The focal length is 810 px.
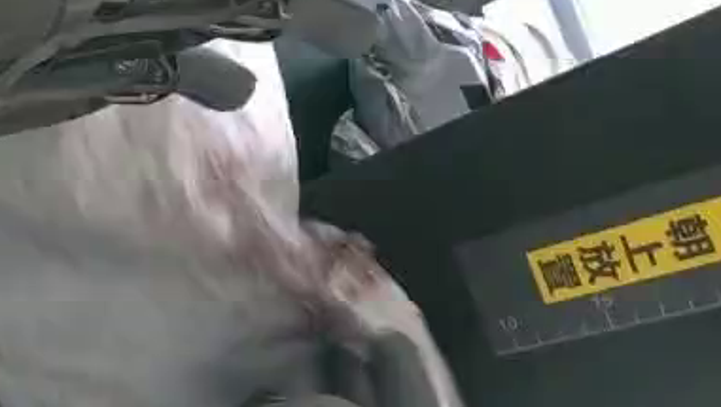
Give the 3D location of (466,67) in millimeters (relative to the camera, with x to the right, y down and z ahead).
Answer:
(63, -82, 497)

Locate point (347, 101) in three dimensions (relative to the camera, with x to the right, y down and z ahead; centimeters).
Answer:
(-0.9, -6.7, 54.0)

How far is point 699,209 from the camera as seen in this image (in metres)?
0.29

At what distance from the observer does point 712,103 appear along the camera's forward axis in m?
0.28

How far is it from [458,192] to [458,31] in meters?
0.21

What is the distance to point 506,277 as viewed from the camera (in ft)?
1.09

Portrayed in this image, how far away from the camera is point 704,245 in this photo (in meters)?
0.29

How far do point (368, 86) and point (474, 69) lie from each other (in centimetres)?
6.5

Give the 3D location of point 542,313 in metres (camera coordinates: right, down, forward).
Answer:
(0.072, 0.044, 0.327)

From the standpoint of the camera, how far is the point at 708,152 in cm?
28.4

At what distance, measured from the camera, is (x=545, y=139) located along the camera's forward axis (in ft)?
1.02

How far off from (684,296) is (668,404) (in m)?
0.04

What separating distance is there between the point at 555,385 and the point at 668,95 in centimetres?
12.3

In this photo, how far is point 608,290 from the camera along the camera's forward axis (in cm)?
31.1

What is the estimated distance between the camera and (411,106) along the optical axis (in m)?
0.49

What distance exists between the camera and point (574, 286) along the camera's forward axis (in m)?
0.32

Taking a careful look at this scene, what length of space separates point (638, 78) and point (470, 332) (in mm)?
123

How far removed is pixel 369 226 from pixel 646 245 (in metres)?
0.12
